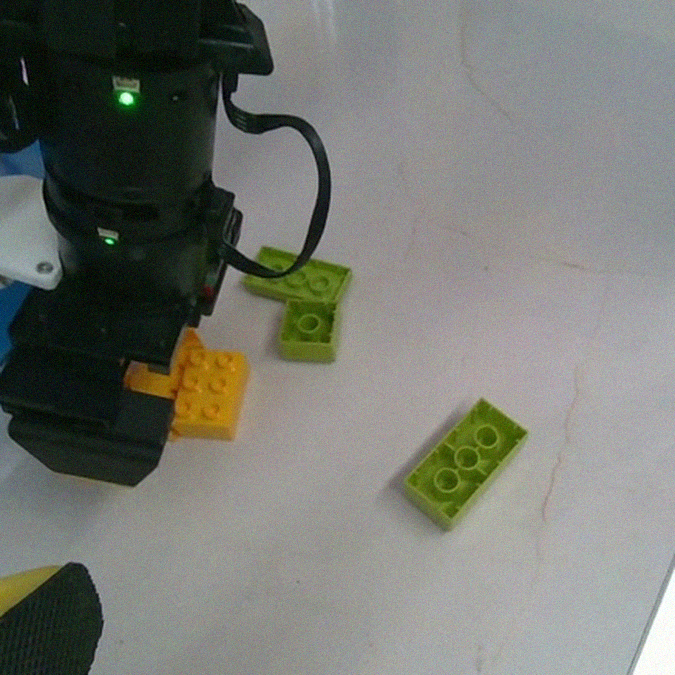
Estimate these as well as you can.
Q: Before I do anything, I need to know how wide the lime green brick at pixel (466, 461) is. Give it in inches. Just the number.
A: 1.3
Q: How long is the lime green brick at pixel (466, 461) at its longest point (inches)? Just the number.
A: 2.6
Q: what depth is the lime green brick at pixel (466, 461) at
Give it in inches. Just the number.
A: 12.5
